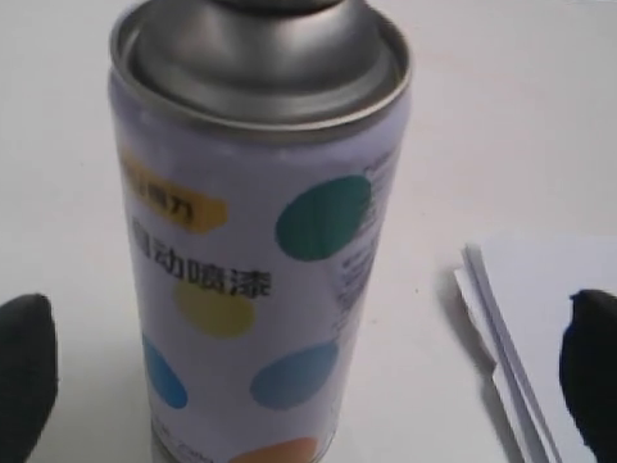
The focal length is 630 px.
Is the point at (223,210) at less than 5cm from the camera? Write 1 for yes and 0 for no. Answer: 0
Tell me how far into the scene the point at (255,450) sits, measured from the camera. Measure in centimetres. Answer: around 16.9cm
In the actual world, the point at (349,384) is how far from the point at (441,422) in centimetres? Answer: around 3.2cm
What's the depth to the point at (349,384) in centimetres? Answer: around 22.0cm
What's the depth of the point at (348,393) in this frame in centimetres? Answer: around 21.7cm
